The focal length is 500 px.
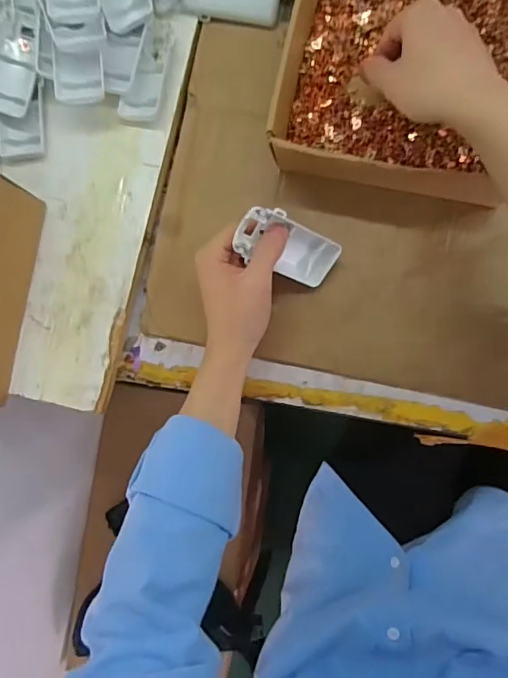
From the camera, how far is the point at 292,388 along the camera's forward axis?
1.524 ft

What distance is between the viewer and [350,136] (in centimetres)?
44.1

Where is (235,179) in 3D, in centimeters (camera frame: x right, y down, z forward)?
(-1.8, -15.7, 49.7)

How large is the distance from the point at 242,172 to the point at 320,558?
1.319 ft

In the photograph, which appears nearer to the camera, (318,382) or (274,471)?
(318,382)

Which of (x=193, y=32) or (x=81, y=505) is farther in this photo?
(x=81, y=505)

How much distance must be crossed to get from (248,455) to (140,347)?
405mm

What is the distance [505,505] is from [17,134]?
0.617 metres

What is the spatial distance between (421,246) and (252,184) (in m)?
0.176

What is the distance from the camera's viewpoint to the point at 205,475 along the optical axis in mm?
398

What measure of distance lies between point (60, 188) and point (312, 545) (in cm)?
44.6

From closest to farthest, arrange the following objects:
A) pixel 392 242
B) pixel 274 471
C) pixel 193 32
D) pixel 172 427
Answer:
pixel 172 427 → pixel 392 242 → pixel 193 32 → pixel 274 471

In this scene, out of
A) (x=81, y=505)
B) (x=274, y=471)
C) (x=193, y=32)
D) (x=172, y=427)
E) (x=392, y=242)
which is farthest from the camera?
(x=274, y=471)

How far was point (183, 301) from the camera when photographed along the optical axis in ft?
1.602

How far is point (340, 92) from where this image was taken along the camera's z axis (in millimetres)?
456

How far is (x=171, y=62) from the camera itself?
477 mm

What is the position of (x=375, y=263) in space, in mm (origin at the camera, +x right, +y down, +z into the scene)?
(110, -68, 447)

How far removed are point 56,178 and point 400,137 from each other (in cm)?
33.0

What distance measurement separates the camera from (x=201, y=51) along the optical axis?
0.492 m

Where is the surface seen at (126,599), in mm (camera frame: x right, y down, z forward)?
(-84, 172, 330)

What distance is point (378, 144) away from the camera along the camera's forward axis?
0.433 m

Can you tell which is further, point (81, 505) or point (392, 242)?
point (81, 505)

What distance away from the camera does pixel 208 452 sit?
1.329 feet
